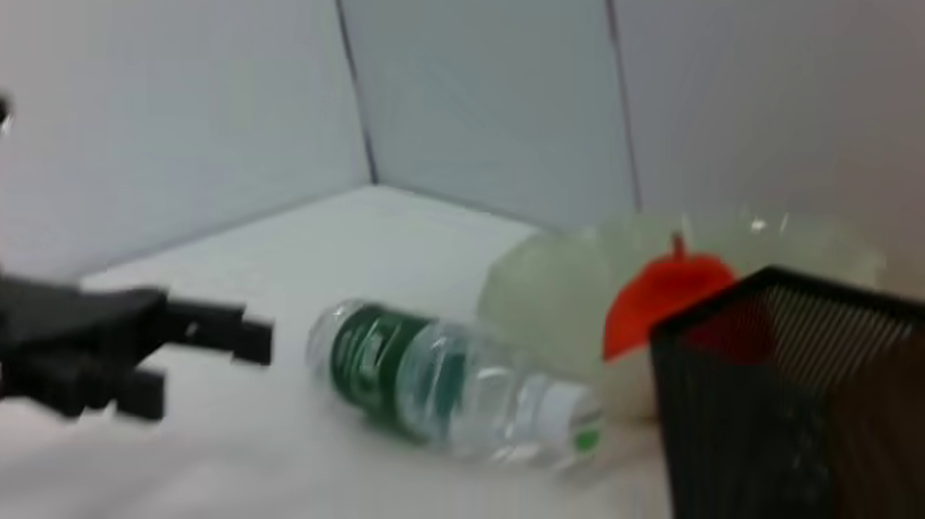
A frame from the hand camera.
Any idea how wide the white cap is? Answer in mm. Return JSON.
=> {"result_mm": 28}
How wide is the bottle, so I know how far to open the claw? Answer in mm. Return JSON.
=> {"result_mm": 61}
How much distance separates the camera from the bottle? Answer in mm. Return JSON.
=> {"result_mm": 480}
How far into the scene is the white cap, counting from the camera? Answer in mm. Return JSON.
=> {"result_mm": 437}
